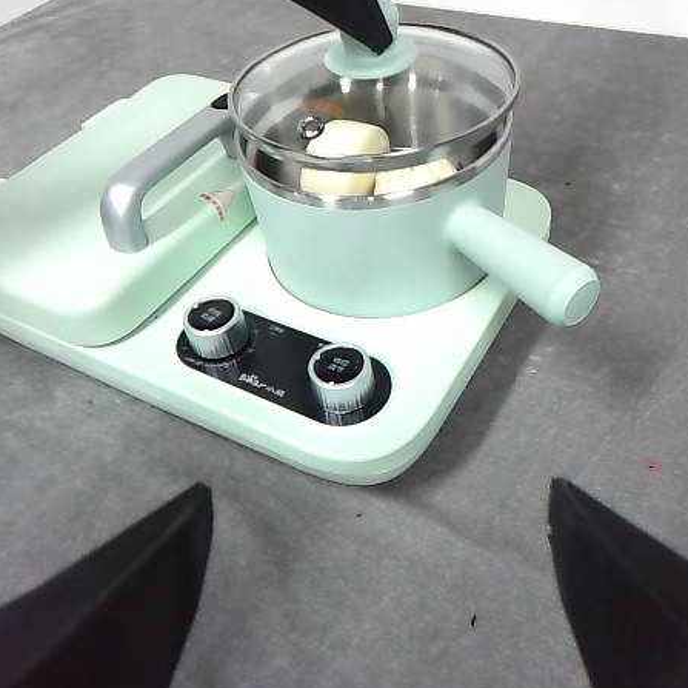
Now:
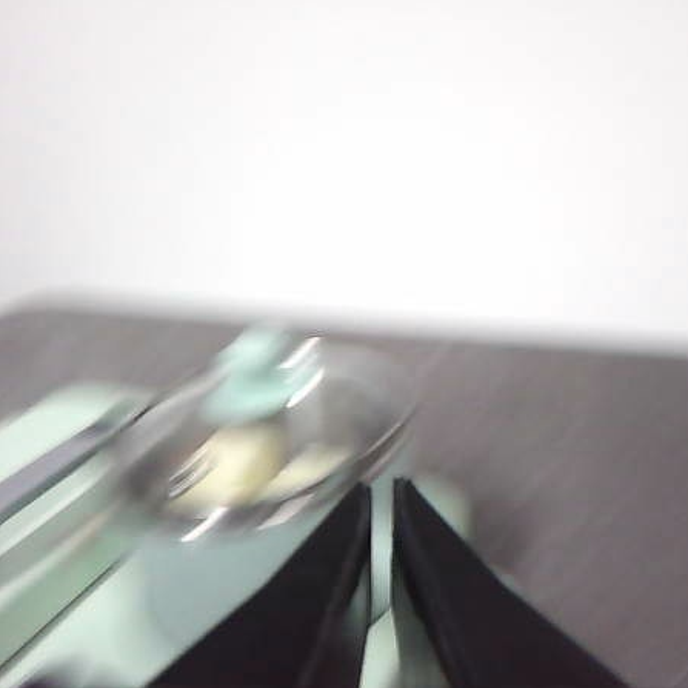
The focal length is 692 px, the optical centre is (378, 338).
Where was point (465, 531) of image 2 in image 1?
[544, 229]
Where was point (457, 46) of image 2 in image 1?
out of view
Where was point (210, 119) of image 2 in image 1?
out of view
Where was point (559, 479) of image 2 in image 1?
[641, 186]
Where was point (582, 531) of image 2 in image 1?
[655, 235]
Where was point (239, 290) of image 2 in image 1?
out of view
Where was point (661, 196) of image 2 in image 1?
out of view
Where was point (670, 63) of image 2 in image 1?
out of view
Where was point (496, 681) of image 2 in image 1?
on the gripper
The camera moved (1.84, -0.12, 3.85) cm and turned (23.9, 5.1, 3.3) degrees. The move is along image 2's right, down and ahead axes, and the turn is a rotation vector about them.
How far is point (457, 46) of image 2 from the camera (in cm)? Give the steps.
Same point in image 1: out of view, so can't triangulate
Depth by eye ≈ 69.3 cm
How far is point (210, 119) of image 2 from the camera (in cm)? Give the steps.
Same point in image 1: out of view, so can't triangulate
Depth by eye ≈ 84.0 cm
